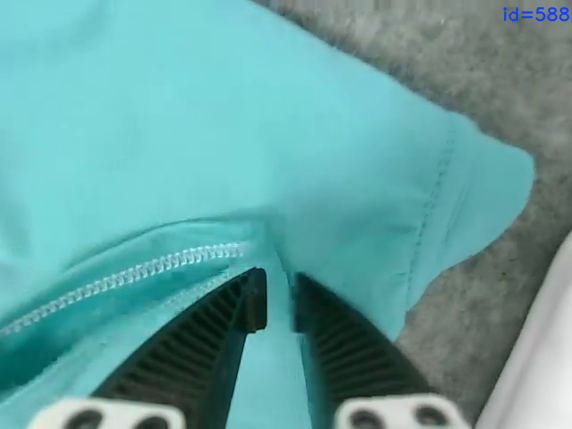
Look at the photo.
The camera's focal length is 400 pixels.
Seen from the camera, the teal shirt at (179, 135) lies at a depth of 129 mm.
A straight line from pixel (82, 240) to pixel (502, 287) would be 157 mm long.
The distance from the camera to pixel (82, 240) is 134 mm.
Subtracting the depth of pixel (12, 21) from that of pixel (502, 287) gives 39 mm.
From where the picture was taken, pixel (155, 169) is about 131 mm away.
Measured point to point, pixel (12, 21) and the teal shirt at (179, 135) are 60 mm apart.
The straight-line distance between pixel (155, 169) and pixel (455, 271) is 118 mm.
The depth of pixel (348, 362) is 90 mm.
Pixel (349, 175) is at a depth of 132 mm.
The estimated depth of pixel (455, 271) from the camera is 159 mm.
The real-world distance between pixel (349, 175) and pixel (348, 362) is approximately 62 mm.
